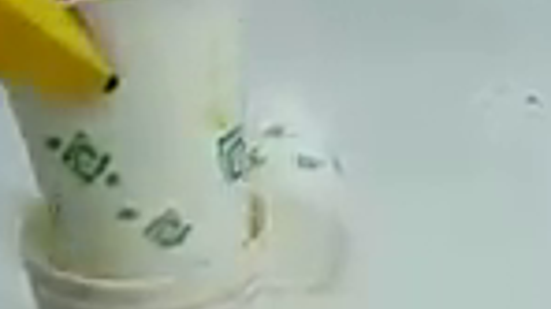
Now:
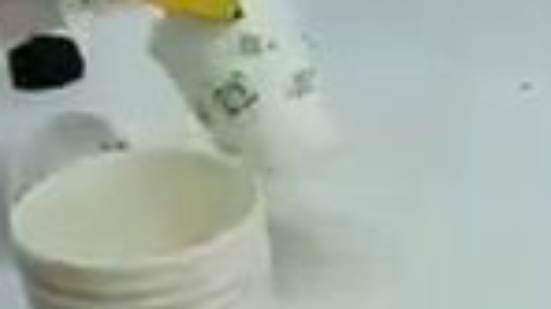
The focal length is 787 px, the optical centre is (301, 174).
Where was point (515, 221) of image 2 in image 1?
[518, 234]
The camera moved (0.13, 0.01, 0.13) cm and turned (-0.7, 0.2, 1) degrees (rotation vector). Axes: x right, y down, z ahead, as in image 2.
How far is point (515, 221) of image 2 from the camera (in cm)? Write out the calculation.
In image 1: (518, 234)
Lens distortion: too large to triangulate
Estimated depth ≈ 35.4 cm
